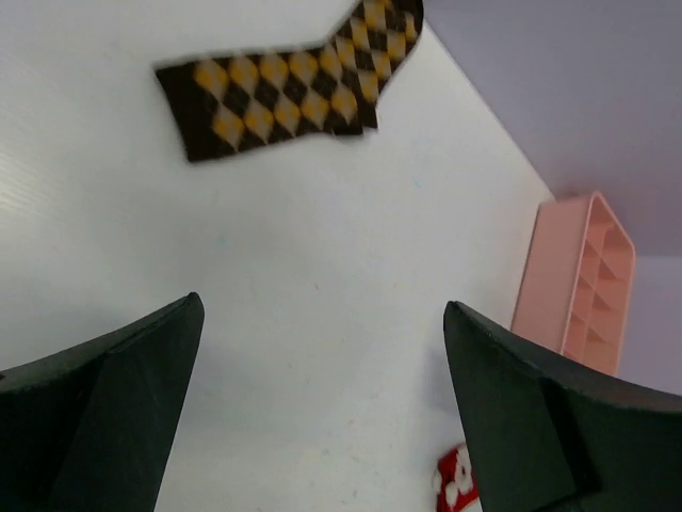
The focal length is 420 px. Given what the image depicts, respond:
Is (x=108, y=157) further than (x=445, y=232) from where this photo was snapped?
No

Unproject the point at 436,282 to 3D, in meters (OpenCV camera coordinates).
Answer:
(0.119, 0.029, 0.512)

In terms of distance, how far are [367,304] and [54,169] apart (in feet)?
0.964

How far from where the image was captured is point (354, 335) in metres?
0.428

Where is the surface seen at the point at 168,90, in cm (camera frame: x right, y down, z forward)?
(-12.2, -12.1, 29.6)

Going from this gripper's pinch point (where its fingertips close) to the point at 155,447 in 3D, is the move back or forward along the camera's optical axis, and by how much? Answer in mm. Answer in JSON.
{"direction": "back", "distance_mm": 38}

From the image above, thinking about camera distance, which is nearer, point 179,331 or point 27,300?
point 179,331

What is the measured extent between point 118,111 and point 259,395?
246 millimetres

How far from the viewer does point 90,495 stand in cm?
8.4

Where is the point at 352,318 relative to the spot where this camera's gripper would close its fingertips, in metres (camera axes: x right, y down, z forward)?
(0.019, 0.043, 0.277)

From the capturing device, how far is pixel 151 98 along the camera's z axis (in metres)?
0.296

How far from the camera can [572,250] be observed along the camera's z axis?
60.2cm

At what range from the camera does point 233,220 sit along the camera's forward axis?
34.0 cm

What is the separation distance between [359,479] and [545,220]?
0.478 meters

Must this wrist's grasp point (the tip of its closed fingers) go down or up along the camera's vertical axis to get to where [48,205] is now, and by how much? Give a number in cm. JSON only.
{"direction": "up", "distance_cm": 5.1}

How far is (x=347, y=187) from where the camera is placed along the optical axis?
0.416m

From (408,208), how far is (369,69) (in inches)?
6.01

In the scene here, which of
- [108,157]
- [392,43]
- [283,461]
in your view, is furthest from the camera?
[392,43]

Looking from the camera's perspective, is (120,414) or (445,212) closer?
(120,414)

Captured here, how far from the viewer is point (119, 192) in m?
0.285

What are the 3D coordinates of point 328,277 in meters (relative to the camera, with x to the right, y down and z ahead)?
(-0.010, 0.018, 0.405)

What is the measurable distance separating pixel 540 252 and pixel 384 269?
0.324 meters

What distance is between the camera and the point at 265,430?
1.197 ft

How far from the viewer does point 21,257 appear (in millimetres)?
252

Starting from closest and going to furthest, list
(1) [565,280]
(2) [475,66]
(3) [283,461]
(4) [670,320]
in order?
(3) [283,461], (2) [475,66], (1) [565,280], (4) [670,320]

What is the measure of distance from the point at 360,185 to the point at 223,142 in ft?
0.508

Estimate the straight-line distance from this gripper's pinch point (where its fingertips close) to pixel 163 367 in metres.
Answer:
0.056
